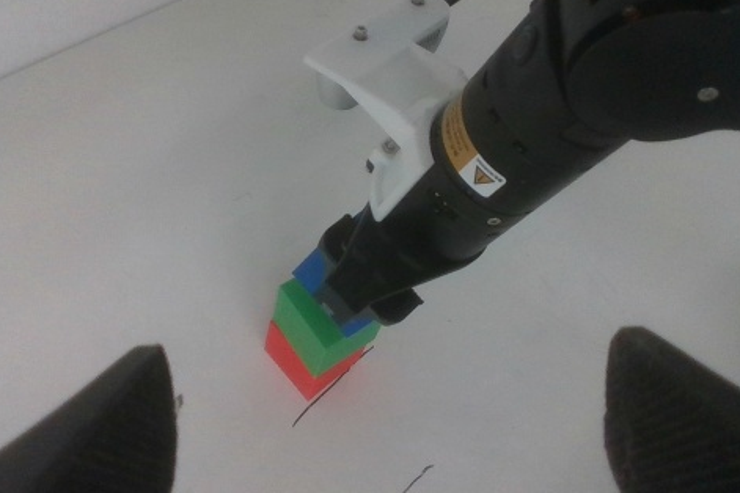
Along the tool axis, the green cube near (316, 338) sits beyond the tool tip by 27.2 centimetres.
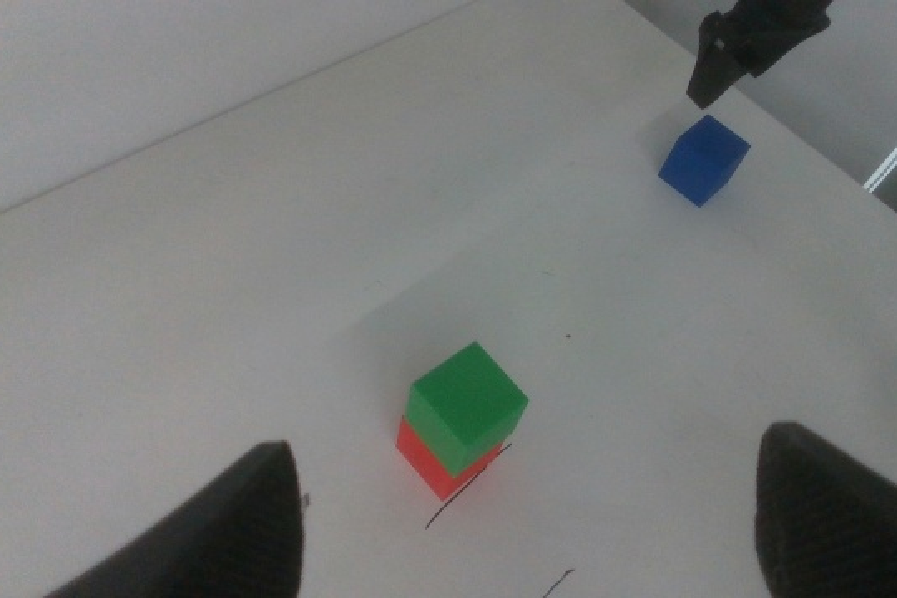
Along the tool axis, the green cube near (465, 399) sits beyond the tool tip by 28.6 centimetres.
